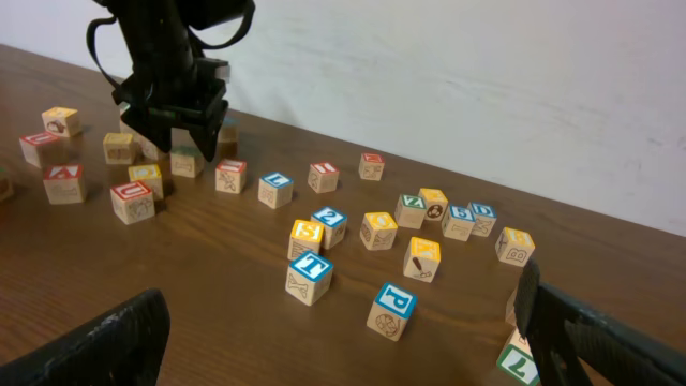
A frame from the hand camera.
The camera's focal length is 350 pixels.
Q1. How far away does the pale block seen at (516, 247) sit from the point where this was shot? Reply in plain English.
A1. It's roughly 40.3 cm from the lens.

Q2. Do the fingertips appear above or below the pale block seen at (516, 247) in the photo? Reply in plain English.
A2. The fingertips appear below the pale block seen at (516, 247) in the photo.

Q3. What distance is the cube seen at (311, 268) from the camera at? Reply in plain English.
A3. The depth is 30.2 cm.

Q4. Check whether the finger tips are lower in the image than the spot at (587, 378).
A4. No.

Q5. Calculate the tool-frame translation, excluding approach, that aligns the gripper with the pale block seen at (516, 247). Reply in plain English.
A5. The gripper should go 20.3 cm right and 15.5 cm down.

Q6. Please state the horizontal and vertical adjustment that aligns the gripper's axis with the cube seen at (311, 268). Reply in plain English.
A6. Aligning the claw with the cube seen at (311, 268) in the tool frame takes 2.6 cm left and 11.5 cm down.

